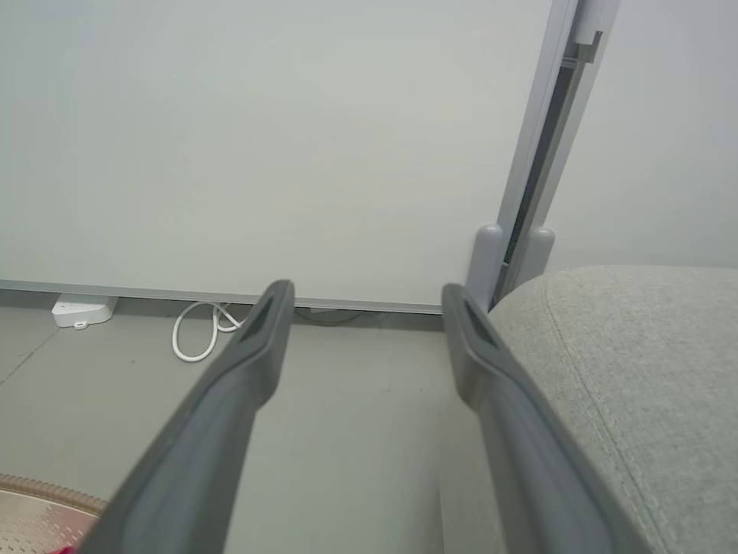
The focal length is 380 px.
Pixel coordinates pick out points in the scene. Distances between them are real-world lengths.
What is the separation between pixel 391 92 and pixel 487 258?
0.956 feet

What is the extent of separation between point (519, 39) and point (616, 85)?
141 millimetres

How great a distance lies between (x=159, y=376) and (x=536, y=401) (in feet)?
2.181

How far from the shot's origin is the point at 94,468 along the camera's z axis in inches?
18.69

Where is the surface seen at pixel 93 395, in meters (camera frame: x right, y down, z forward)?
(-0.422, 0.182, 0.566)

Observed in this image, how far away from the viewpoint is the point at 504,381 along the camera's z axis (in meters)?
0.075

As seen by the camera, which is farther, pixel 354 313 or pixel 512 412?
pixel 354 313

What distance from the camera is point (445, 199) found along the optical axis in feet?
1.817

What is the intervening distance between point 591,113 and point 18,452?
0.882 m

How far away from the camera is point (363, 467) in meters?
0.502

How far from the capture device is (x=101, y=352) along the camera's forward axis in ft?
2.095

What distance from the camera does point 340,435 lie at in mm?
539

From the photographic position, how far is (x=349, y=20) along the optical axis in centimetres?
43.0

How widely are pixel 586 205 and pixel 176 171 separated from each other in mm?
604

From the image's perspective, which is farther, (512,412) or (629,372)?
(629,372)

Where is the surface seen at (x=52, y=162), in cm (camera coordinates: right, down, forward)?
(-46.2, -16.7, 53.3)

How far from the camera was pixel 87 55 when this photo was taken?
454 mm

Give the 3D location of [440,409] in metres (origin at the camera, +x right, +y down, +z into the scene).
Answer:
(0.109, 0.205, 0.582)

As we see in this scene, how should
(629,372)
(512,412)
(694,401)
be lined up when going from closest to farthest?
1. (512,412)
2. (694,401)
3. (629,372)

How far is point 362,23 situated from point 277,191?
0.804ft

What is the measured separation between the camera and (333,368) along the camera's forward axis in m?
0.639

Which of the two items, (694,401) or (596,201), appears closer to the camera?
(694,401)

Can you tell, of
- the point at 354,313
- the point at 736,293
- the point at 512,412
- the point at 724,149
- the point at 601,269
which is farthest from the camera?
the point at 354,313
